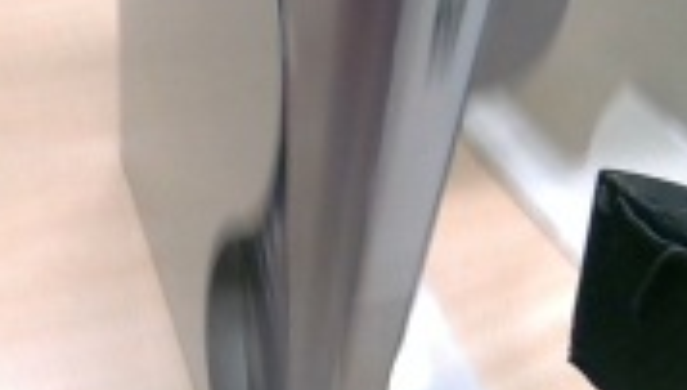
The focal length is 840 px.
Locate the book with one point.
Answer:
[337,98]

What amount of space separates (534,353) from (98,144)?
16.9 cm

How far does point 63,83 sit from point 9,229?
0.08 metres

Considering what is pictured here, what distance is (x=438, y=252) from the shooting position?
303mm

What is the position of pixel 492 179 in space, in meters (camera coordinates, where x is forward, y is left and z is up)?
(0.334, -0.054, 0.006)

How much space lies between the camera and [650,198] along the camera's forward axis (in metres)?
0.10

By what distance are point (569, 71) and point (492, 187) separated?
5.1 centimetres

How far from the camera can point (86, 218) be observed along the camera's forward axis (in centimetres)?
28.4

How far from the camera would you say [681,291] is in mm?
90

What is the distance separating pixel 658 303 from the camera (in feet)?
0.30

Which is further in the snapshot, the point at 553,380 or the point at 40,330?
the point at 553,380

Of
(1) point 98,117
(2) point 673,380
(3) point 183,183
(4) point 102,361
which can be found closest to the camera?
(2) point 673,380

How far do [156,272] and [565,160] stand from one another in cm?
16.7

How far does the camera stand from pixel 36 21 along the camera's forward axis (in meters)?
0.35

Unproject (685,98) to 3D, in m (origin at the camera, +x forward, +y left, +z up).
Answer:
(0.361, -0.132, 0.039)

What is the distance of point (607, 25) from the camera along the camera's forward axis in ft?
0.94

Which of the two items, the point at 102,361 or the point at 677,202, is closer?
the point at 677,202

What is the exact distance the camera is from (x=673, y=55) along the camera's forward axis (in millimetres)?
270
